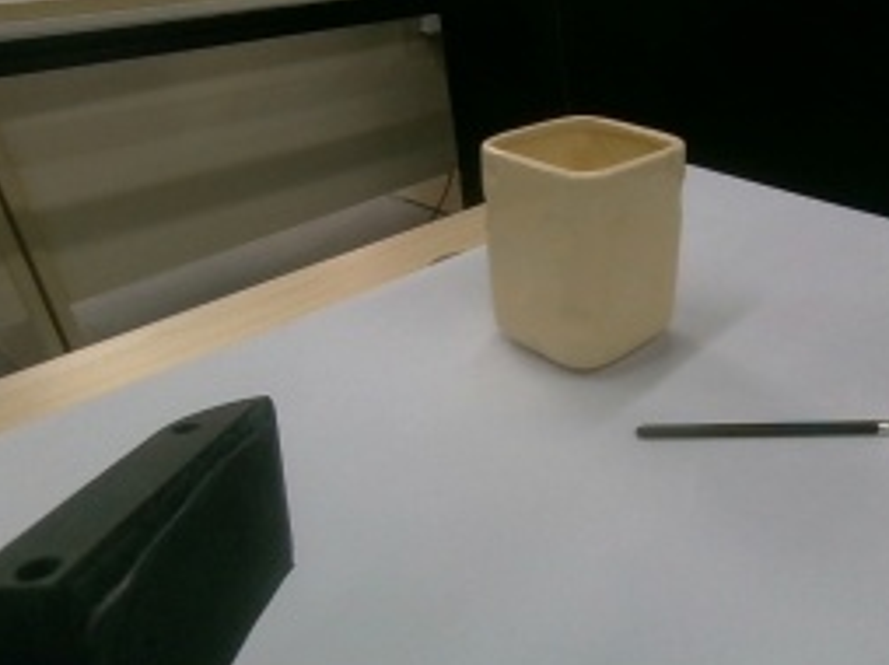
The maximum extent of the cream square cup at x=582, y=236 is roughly 14.0 cm.
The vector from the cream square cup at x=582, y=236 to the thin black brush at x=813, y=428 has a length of 14.1 cm.
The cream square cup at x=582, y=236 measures 9.9 cm across.
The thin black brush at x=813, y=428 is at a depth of 35.5 cm.
